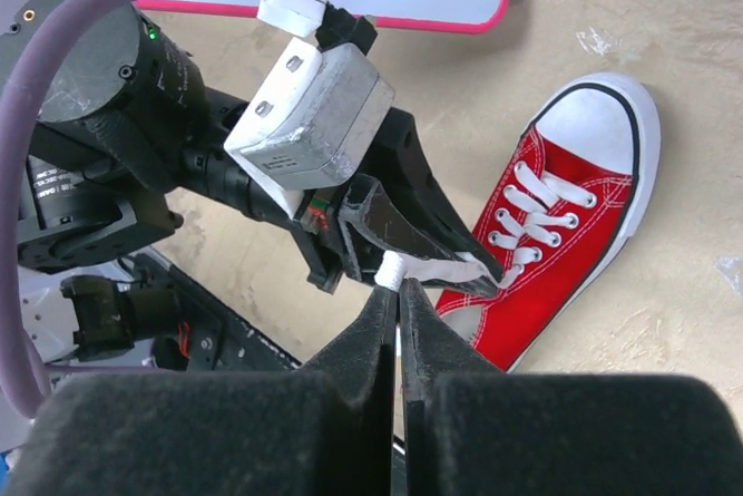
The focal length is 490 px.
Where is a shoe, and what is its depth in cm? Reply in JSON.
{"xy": [566, 205], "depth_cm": 29.7}
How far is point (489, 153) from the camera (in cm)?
36.9
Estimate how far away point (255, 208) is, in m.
0.239
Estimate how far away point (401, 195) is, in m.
0.235
